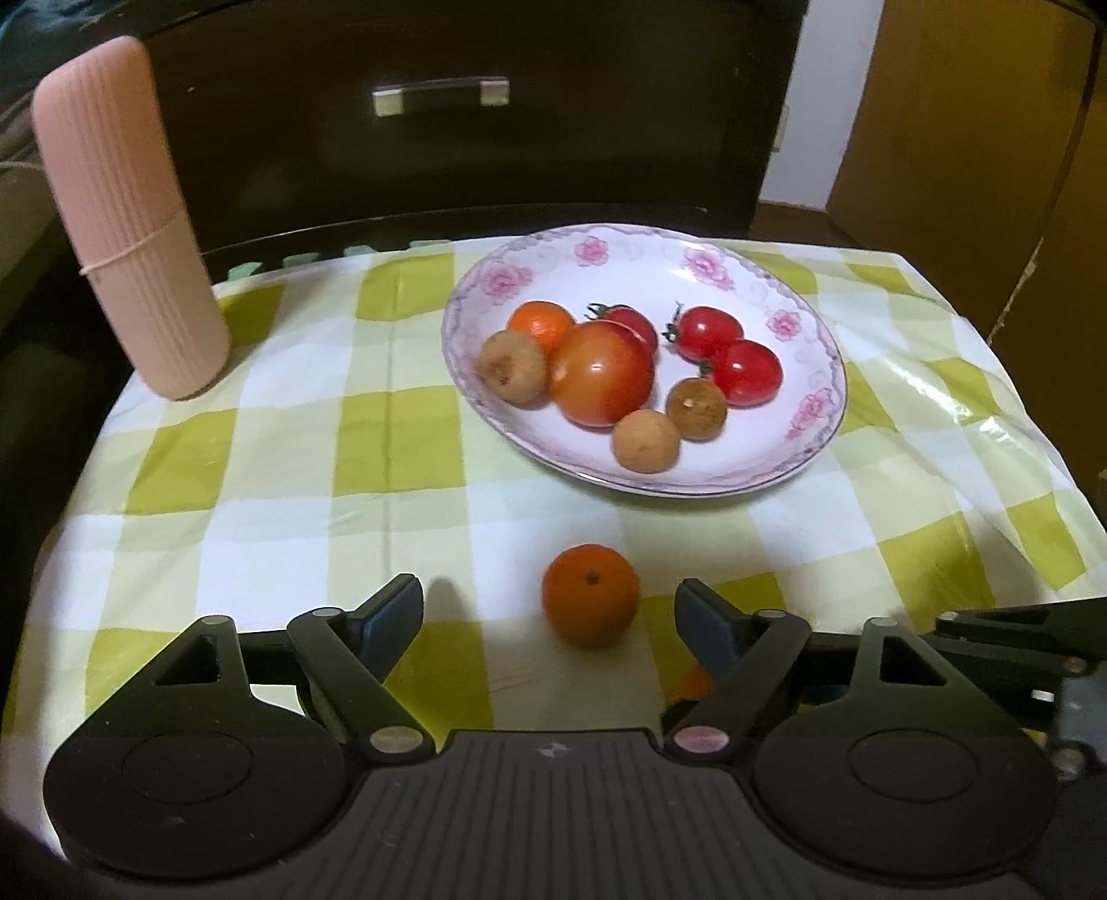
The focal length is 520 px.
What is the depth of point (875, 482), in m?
0.211
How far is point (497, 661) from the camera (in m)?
0.165
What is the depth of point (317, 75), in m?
0.247
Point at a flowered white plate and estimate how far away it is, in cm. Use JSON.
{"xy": [651, 270], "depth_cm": 27.6}
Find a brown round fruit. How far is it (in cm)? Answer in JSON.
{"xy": [697, 404], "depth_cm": 20.0}
